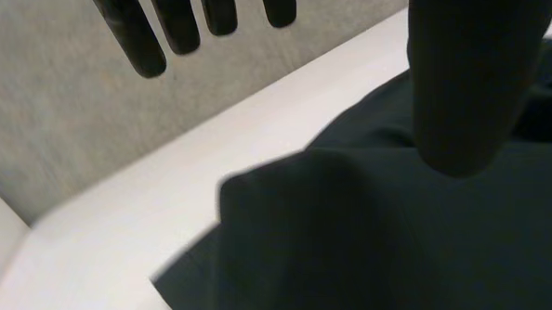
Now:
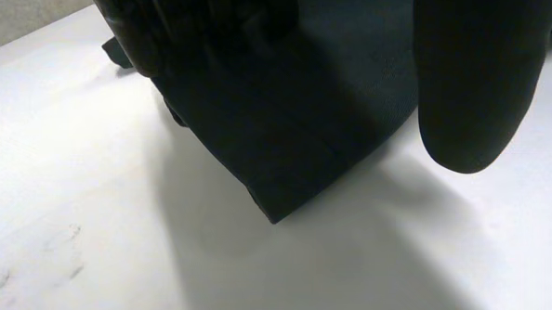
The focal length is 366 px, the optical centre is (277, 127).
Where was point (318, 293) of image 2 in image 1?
out of view
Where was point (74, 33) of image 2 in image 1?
[171, 168]
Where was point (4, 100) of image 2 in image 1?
[119, 244]
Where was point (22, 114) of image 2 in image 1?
[139, 261]
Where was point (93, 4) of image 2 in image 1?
[182, 135]
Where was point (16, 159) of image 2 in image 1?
out of view
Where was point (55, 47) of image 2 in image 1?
[156, 184]
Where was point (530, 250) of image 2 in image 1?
out of view
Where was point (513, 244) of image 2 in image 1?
out of view
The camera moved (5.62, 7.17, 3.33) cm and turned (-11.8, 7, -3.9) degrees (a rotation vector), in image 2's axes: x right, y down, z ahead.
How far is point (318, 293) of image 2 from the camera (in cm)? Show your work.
Same point in image 1: out of view, so can't triangulate
Estimated depth ≈ 19.9 cm
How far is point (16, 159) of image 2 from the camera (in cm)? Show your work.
Same point in image 1: out of view, so can't triangulate
Estimated depth ≈ 34.5 cm
